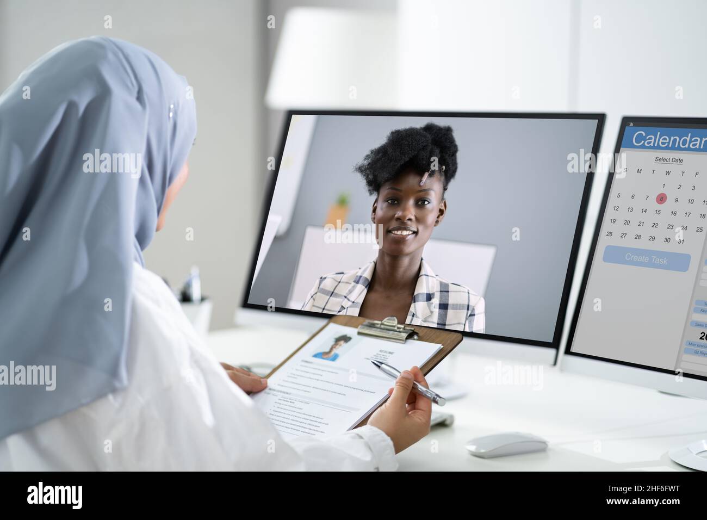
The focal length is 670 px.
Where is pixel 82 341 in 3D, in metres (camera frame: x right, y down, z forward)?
(-0.28, 0.09, 0.70)

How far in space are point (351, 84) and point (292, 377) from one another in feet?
5.82

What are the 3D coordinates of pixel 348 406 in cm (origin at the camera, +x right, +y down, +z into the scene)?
(-1, 21, 96)

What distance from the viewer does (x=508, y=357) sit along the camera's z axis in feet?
3.23

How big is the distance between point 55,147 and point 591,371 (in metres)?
0.77

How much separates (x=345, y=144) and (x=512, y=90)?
3.75ft

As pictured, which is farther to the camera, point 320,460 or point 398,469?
point 398,469

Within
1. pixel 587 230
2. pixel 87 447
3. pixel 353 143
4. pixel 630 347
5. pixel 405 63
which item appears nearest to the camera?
pixel 87 447

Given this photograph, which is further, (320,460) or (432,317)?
(432,317)

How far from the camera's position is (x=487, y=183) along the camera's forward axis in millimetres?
1026

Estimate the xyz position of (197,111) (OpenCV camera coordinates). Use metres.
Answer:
(-0.62, -0.59, 2.65)

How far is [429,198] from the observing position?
3.43 ft

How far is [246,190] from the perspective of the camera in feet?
9.46

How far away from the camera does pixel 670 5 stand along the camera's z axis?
1733mm

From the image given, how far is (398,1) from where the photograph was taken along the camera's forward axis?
7.95 feet

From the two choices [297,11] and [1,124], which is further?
[297,11]

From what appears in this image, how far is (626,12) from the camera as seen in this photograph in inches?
71.3

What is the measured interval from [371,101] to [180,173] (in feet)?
5.72

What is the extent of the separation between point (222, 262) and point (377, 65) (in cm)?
103

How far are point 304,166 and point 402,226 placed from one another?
0.23 m

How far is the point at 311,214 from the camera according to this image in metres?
1.15

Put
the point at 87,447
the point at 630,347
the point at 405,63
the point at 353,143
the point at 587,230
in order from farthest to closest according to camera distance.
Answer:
the point at 405,63
the point at 587,230
the point at 353,143
the point at 630,347
the point at 87,447

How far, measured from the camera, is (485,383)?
144cm
